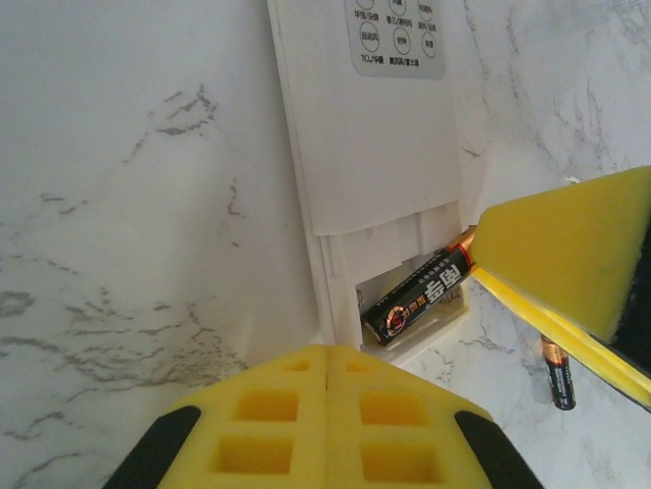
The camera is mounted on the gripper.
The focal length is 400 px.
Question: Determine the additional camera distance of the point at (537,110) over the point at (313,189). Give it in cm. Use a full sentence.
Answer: The depth gap between the point at (313,189) and the farther point at (537,110) is 9.6 cm.

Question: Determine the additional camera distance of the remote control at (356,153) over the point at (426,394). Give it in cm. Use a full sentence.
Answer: The depth gap between the point at (426,394) and the farther remote control at (356,153) is 2.2 cm.

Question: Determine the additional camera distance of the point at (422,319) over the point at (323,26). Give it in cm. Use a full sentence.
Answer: The depth gap between the point at (323,26) and the farther point at (422,319) is 3.7 cm.

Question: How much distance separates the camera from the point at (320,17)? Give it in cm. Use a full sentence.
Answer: Looking through the camera, the point at (320,17) is about 8.0 cm away.

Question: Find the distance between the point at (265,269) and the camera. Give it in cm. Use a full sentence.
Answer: The distance from the camera to the point at (265,269) comes out to 9.1 cm.

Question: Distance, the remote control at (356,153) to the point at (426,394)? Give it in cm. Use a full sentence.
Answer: The segment joining the remote control at (356,153) and the point at (426,394) has a length of 5.2 cm.

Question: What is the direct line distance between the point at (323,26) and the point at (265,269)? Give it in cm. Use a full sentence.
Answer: The segment joining the point at (323,26) and the point at (265,269) has a length of 5.3 cm.

